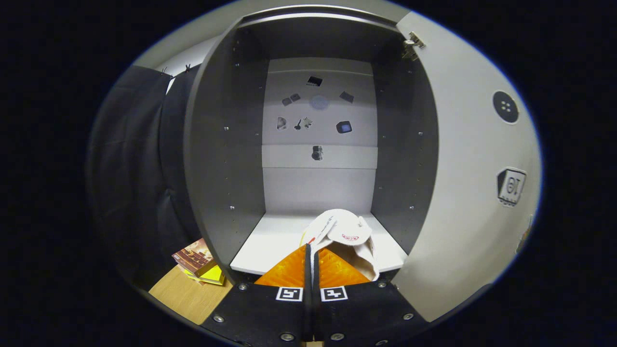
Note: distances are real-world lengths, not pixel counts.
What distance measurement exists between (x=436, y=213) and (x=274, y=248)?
30.3 centimetres

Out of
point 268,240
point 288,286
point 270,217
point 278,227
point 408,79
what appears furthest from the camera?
point 270,217

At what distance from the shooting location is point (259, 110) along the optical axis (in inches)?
15.00

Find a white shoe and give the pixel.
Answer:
(344, 231)

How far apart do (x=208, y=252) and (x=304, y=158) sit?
0.532 meters

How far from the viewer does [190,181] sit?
154mm

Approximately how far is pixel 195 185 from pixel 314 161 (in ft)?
1.102

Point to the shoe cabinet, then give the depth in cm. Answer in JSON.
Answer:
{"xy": [226, 159], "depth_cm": 24.6}

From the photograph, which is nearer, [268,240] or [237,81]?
[237,81]

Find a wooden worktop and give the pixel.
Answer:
[185,293]

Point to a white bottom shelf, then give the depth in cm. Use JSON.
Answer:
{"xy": [270, 236], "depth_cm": 33.8}

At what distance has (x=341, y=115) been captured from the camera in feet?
1.400

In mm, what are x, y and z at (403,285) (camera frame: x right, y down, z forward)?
(176, 236, 201)

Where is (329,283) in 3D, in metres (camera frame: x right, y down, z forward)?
(0.011, 0.075, 0.079)

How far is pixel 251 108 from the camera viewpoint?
1.077ft

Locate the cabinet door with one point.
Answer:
(467,193)

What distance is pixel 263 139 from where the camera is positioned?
1.436ft

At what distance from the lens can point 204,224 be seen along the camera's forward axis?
6.89 inches

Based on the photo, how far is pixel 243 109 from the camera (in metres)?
0.286

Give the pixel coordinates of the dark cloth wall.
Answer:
(129,169)

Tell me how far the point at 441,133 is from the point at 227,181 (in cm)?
35.6

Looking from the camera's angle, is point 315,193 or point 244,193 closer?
point 244,193

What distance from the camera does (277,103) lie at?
0.415 m
